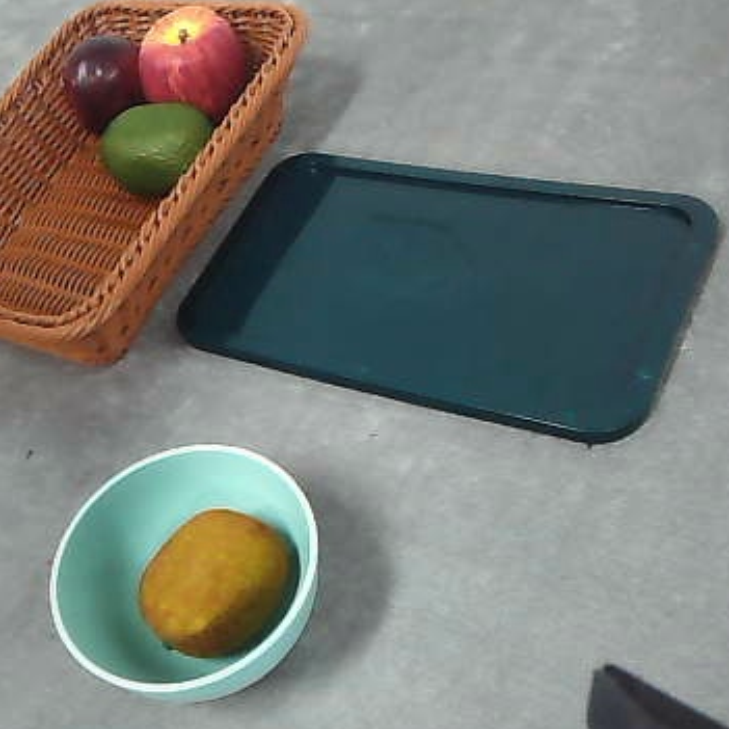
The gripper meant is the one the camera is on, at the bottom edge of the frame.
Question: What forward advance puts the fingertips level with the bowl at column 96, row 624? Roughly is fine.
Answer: 0.26 metres

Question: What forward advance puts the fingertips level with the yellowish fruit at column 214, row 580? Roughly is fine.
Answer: 0.26 metres

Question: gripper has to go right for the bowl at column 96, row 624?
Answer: No

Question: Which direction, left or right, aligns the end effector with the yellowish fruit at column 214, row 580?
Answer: Left

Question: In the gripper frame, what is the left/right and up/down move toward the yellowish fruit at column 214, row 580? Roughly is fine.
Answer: Left 0.01 metres, down 0.12 metres

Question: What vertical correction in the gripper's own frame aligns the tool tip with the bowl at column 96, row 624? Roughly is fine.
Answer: Down 0.14 metres

